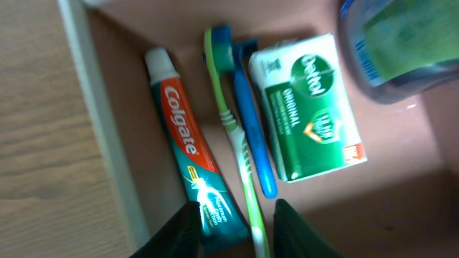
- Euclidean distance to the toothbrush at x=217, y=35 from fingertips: 11 centimeters
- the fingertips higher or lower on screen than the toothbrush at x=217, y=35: lower
